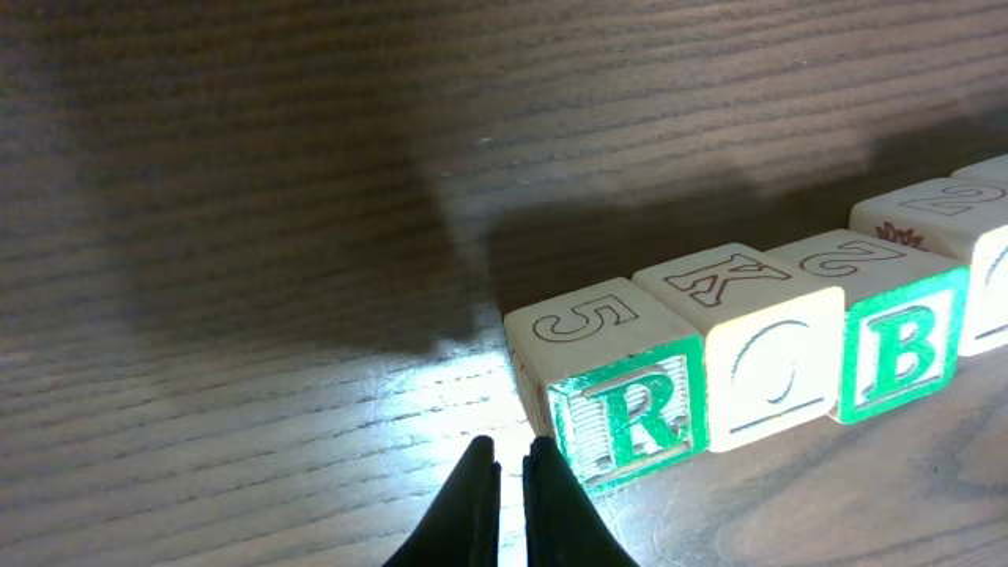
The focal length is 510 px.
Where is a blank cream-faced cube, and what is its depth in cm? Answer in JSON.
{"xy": [764, 312], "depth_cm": 9.2}
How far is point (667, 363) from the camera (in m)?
0.090
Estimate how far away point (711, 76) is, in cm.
10.6
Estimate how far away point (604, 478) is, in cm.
9.3
